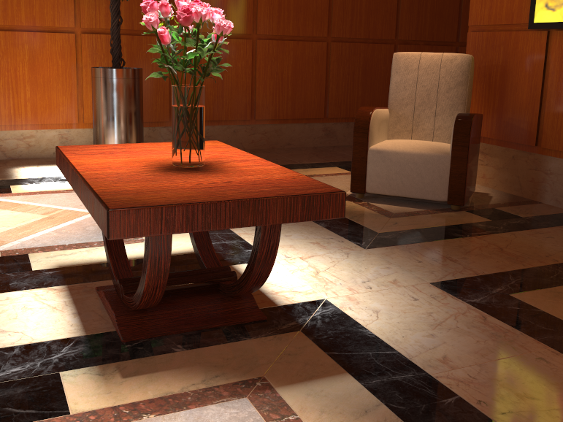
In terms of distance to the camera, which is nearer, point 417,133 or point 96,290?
point 96,290

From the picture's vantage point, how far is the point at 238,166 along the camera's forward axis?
92.8 inches

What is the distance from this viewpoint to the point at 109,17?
5.40 meters

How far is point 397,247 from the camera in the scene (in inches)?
129

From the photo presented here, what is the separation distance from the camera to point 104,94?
485 centimetres

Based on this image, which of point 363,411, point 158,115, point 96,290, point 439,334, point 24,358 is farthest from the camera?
point 158,115

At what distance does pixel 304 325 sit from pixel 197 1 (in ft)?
3.94

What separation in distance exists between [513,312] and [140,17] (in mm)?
4208

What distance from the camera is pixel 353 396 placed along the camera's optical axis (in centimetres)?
186

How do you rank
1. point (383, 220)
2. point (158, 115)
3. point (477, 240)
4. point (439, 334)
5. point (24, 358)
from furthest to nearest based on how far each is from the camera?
point (158, 115), point (383, 220), point (477, 240), point (439, 334), point (24, 358)

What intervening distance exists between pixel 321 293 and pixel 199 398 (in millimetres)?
913

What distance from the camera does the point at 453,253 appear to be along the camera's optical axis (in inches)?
126

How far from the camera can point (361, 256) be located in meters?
3.10

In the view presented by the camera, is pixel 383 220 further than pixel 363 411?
Yes

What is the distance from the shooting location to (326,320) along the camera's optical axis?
236 centimetres

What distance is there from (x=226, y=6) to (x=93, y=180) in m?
4.16

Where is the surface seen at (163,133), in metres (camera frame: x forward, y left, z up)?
(5.88, 1.07, 0.70)

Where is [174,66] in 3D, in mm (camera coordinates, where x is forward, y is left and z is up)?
(2178, 365, 491)

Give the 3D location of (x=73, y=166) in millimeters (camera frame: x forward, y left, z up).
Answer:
(2266, 733, 158)

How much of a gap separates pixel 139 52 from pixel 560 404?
4.65m

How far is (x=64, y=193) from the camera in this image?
421cm

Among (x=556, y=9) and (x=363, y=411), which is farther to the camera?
(x=556, y=9)

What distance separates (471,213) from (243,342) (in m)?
2.28
